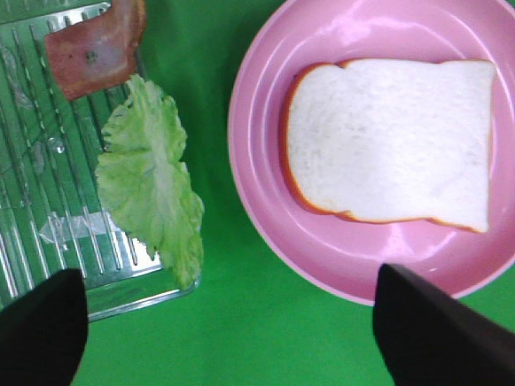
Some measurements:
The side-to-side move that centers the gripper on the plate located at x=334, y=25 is 2.7 inches right.
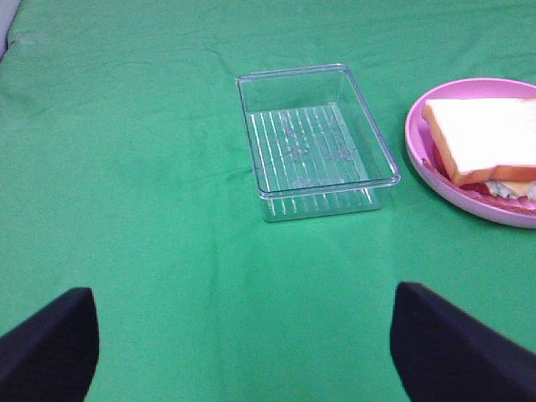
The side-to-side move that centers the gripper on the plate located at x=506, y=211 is 9.5 inches right.
